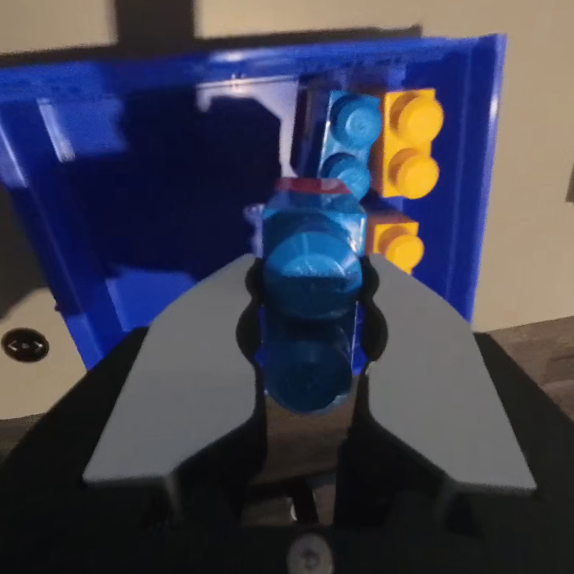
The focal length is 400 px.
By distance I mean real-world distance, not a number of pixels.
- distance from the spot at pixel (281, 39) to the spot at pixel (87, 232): 202 millimeters
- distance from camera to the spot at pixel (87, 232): 314 millimeters
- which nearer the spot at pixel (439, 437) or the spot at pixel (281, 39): the spot at pixel (439, 437)
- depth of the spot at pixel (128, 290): 343 millimeters
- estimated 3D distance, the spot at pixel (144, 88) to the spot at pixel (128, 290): 163 millimeters
